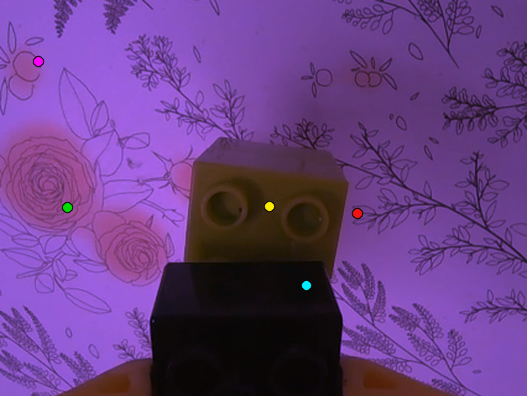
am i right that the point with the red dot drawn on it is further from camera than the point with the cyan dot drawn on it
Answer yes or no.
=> yes
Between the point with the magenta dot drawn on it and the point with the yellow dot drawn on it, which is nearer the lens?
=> the point with the yellow dot drawn on it
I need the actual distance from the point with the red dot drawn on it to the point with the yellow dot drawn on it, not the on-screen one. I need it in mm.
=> 85 mm
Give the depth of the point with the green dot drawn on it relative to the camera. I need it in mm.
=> 183 mm
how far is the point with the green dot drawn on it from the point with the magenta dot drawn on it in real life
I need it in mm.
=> 55 mm
